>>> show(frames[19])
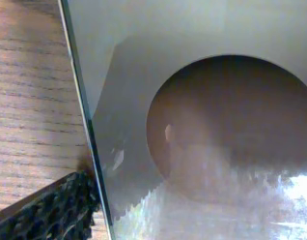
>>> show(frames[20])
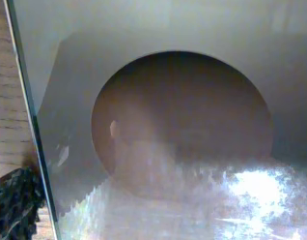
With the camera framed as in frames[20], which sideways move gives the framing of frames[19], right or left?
left
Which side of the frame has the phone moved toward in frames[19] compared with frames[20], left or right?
right
